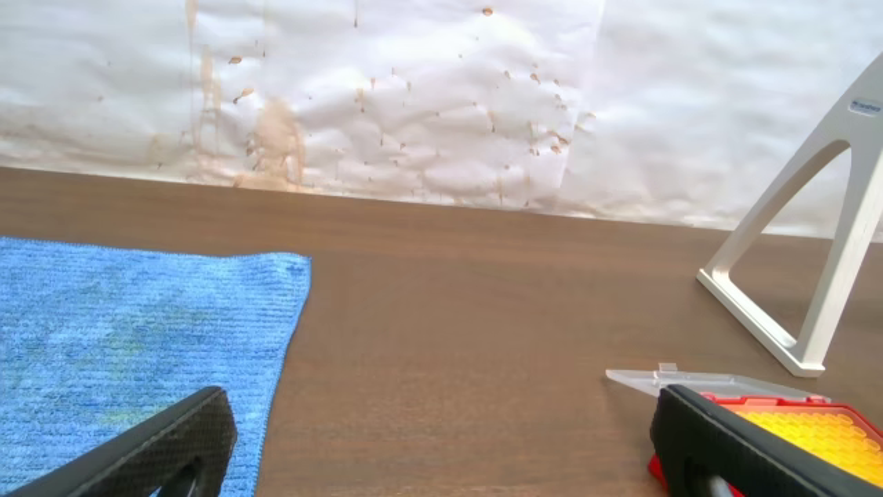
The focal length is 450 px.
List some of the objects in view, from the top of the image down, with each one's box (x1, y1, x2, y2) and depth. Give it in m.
1. white metal stand: [697, 55, 883, 377]; 0.374 m
2. blue cloth: [0, 237, 310, 496]; 0.323 m

